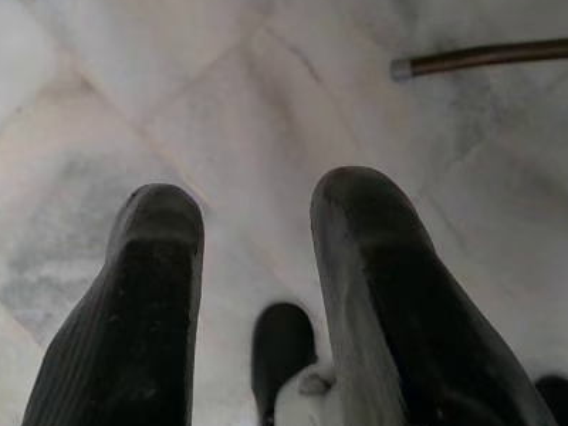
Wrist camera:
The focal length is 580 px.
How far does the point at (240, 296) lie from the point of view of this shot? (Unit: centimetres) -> 66.3 cm.
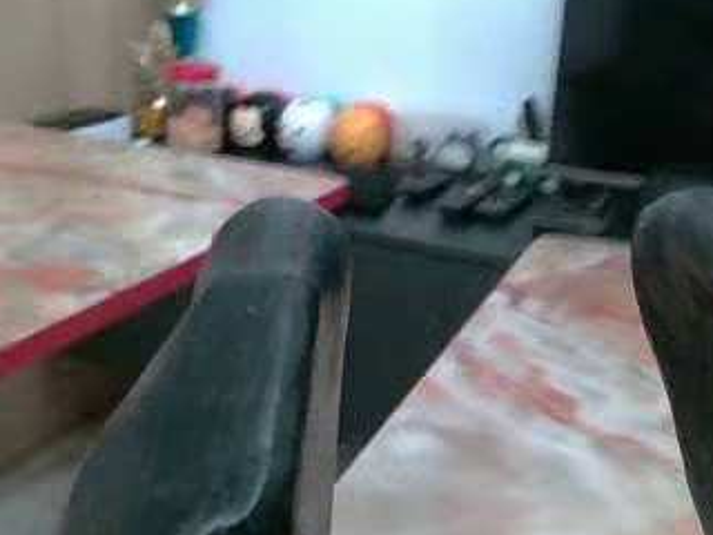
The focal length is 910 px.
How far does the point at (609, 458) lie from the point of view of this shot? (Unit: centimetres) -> 45.6 cm.
